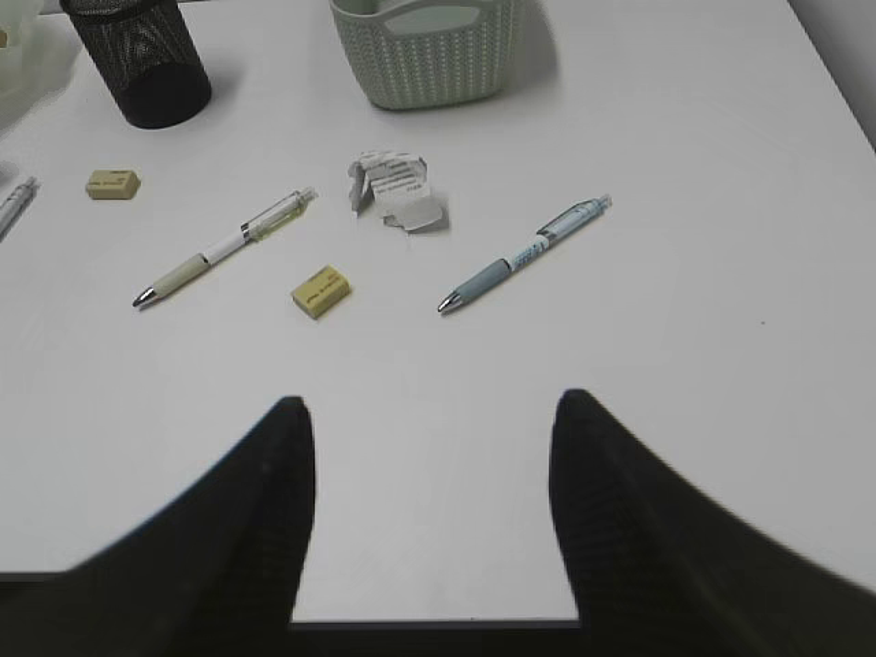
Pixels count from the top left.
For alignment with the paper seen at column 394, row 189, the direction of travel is left.
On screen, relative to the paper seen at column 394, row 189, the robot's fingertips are lower.
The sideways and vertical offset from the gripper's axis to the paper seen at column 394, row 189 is 2.0 cm to the left and 4.4 cm down.
